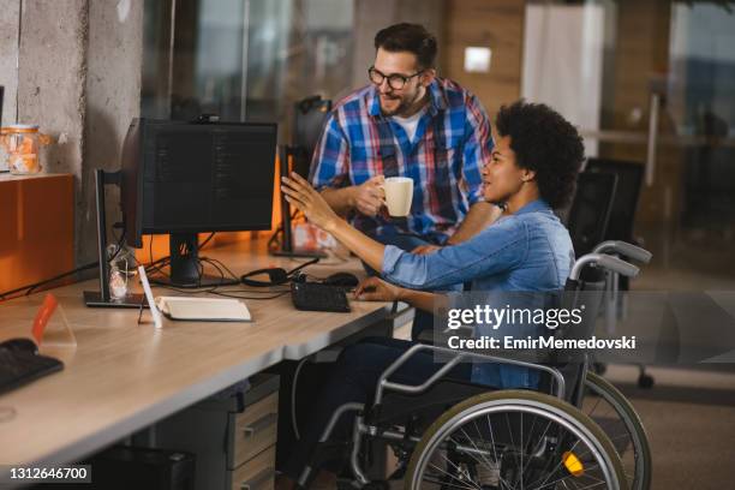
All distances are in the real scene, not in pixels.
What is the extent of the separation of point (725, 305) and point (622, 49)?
6897 millimetres

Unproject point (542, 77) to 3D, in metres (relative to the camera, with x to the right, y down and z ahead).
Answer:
(1.46, -1.40, 10.12)

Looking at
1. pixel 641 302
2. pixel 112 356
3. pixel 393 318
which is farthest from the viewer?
pixel 641 302

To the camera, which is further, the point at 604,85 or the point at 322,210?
the point at 604,85

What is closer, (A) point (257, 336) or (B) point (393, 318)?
(A) point (257, 336)

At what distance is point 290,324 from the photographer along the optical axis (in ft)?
10.5

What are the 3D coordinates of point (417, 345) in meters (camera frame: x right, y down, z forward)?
(0.13, 0.25, 3.09)

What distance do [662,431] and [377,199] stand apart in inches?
84.1

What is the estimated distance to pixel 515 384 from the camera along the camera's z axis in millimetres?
3225

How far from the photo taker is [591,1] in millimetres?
10273

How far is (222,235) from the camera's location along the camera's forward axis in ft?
16.3

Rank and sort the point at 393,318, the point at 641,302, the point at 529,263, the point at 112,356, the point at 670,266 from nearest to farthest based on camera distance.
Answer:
1. the point at 112,356
2. the point at 529,263
3. the point at 393,318
4. the point at 641,302
5. the point at 670,266

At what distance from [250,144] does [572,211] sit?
9.60 ft

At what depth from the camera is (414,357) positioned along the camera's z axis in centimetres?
344

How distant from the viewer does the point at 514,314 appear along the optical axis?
3244 mm

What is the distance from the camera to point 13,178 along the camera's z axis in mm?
3506

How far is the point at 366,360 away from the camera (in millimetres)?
3422

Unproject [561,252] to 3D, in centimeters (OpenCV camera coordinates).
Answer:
(52, 2, 329)

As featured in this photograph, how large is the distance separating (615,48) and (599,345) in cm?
734

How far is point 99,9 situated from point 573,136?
158 centimetres

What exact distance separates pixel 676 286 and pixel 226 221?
631 centimetres

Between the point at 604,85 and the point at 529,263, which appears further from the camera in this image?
the point at 604,85

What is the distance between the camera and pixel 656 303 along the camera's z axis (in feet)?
25.5
